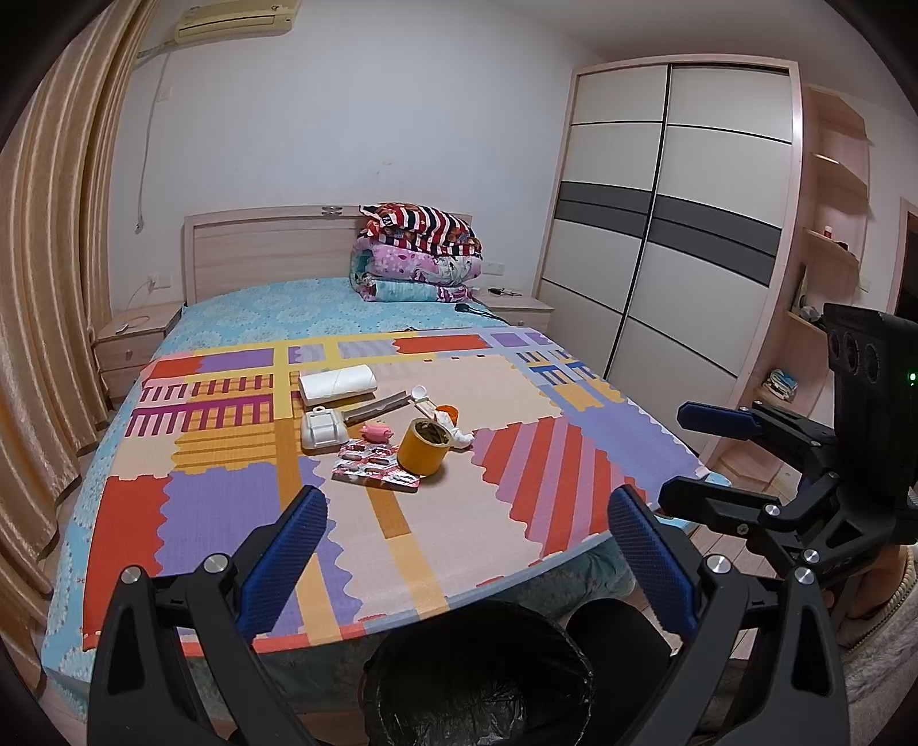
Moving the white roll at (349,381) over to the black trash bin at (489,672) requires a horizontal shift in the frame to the right.
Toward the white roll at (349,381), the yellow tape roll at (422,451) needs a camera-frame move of 11.0 cm left, 7.2 cm up and 9.9 cm forward.
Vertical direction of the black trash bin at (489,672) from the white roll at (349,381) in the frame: down
